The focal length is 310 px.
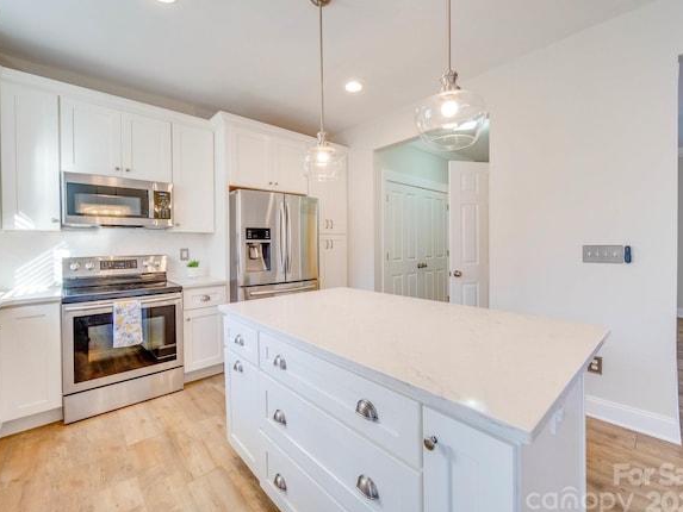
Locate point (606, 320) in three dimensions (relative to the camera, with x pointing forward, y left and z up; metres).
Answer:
(2.05, -1.82, -0.44)

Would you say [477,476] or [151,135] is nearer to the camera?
[477,476]

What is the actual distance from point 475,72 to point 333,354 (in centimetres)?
270

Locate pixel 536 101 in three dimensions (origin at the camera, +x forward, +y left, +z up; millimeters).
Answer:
(2274, -1502, 1184)

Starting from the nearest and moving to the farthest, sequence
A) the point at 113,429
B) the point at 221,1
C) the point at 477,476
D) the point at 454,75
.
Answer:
1. the point at 477,476
2. the point at 454,75
3. the point at 221,1
4. the point at 113,429

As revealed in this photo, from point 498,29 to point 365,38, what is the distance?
91cm

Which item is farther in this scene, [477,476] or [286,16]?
[286,16]

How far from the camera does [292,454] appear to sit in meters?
1.33

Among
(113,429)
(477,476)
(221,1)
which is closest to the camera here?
(477,476)

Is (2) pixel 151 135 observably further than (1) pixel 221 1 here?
Yes

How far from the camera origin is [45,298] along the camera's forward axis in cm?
218

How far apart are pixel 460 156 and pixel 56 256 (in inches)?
206

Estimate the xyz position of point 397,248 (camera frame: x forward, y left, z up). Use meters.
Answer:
(4.08, -0.75, 0.11)

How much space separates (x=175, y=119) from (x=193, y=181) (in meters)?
0.57

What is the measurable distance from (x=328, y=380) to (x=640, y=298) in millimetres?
2143

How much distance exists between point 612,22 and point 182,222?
11.9 feet

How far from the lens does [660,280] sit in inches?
72.5

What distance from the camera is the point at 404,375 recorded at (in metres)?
0.83

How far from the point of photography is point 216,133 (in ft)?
10.1

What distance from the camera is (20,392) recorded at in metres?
2.14

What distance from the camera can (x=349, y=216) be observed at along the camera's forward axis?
393 cm

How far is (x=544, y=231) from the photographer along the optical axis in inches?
89.9

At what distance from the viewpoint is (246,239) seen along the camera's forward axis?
2.94 m
